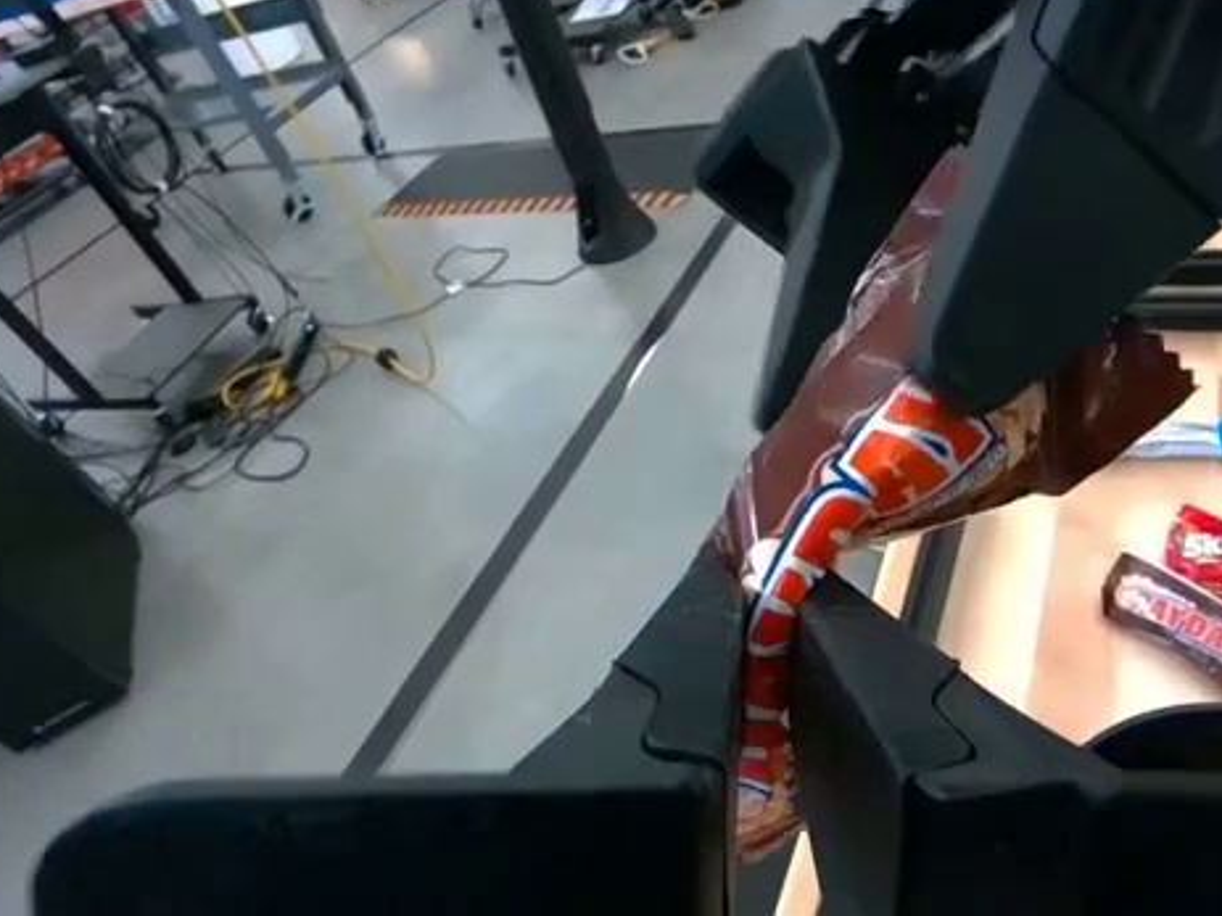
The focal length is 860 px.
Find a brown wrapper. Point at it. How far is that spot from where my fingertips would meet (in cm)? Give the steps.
Where the fingertips would meet: pixel (765, 598), depth ≈ 11.0 cm
Brown wrapper: pixel (1157, 603), depth ≈ 44.6 cm
Forward = object depth − fingertip depth = 44.6 − 11.0 = 33.6 cm
Right of the fingertips ≈ 23.7 cm
Down from the fingertips ≈ 6.2 cm
Total distance = √(forward² + right² + down²) = √(33.6² + 23.7² + 6.2²) = 41.6 cm
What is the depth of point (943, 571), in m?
0.51
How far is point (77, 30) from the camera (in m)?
2.95
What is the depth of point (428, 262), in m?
3.03
